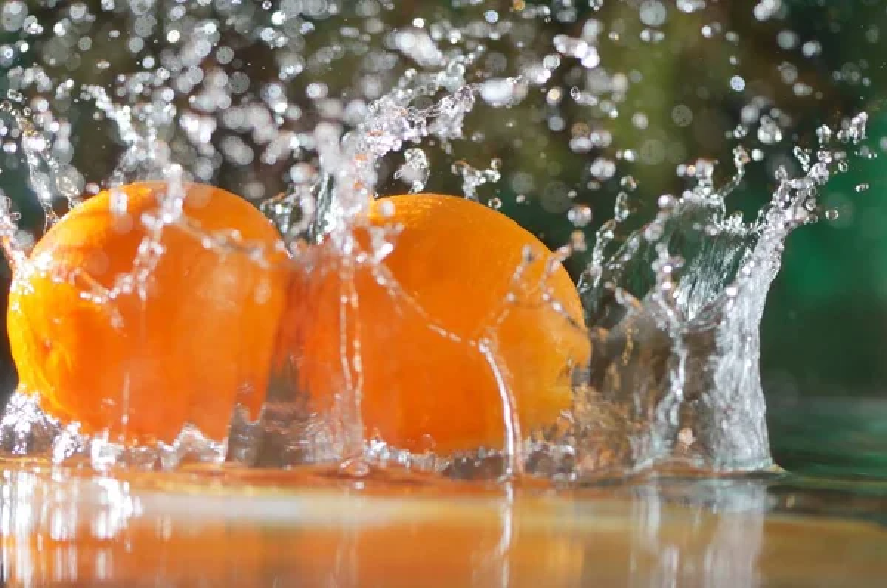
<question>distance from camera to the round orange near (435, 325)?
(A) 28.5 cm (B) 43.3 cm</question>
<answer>B</answer>
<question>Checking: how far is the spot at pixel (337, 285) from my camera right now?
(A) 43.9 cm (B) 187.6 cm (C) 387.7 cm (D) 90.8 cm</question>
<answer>A</answer>
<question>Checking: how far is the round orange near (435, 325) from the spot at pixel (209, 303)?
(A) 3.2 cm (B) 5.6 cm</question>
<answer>B</answer>
